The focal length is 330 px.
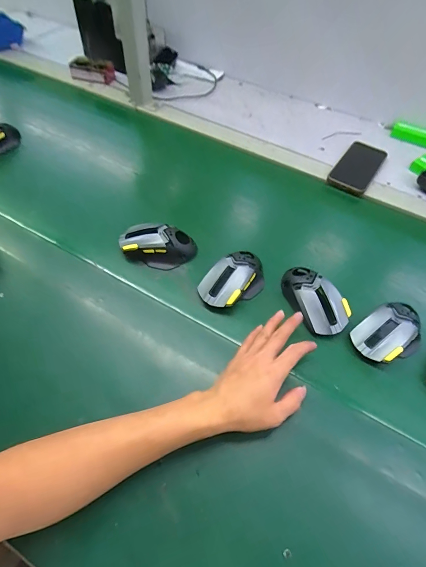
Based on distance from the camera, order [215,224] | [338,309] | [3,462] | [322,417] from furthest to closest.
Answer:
[215,224], [338,309], [322,417], [3,462]

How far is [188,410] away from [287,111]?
74.0cm

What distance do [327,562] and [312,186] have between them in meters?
0.63

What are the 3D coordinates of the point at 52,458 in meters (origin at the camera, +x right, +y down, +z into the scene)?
(-0.151, 0.165, 0.309)

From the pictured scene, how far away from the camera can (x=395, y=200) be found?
62.2 cm

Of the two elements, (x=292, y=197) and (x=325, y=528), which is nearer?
(x=325, y=528)

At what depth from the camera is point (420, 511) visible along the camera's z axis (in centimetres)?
34.8

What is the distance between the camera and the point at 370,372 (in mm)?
439

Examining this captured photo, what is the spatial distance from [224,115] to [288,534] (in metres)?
0.76

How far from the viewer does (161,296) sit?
0.51m

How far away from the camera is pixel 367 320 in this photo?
0.45 meters

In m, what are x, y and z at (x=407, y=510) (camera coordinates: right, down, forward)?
(0.206, 0.241, 0.348)

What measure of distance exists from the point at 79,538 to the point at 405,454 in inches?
14.39

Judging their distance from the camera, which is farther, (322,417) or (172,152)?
(172,152)

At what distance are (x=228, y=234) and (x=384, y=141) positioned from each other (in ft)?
1.62

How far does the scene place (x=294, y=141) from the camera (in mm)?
722

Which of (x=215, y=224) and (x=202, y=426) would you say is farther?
(x=215, y=224)

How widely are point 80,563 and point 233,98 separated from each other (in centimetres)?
87.0

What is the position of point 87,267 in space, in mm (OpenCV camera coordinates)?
(-192, -25, 504)

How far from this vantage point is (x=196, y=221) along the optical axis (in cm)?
105.4

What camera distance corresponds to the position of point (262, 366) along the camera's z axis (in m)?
0.38

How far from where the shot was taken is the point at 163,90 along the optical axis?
79.0 centimetres

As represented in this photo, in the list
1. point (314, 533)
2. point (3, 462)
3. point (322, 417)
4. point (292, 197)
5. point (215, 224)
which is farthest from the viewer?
point (215, 224)
